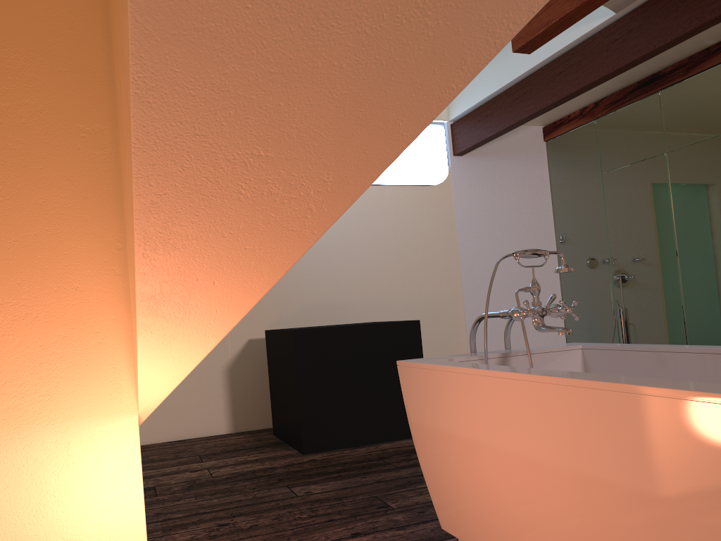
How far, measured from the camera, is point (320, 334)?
153 inches

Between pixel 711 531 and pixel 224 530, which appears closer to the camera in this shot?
pixel 711 531

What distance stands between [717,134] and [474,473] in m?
3.67

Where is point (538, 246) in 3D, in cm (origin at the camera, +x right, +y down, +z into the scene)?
(168, -46, 588)

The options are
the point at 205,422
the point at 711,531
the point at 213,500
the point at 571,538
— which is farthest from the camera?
the point at 205,422

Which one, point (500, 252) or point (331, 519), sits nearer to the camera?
point (331, 519)

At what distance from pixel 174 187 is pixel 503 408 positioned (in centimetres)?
105

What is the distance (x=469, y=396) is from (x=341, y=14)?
124 centimetres

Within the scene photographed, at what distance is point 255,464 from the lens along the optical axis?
3668 millimetres

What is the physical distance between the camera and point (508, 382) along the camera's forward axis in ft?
5.29

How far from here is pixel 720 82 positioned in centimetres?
429

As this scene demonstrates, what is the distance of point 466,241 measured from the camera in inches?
221

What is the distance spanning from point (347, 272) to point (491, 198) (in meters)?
1.60

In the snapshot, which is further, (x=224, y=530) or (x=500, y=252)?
(x=500, y=252)

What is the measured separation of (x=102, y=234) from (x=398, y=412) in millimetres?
2698

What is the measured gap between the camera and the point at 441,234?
552cm

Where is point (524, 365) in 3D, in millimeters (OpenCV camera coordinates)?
(600, 257, 2277)

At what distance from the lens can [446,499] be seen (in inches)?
80.2

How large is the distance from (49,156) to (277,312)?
3306 millimetres

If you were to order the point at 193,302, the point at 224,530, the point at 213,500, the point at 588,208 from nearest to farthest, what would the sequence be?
the point at 193,302
the point at 224,530
the point at 213,500
the point at 588,208

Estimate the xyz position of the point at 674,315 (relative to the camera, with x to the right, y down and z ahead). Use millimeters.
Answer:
(2385, 150, 4744)

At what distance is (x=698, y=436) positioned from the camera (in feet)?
3.59

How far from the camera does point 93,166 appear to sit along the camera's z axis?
1715 millimetres
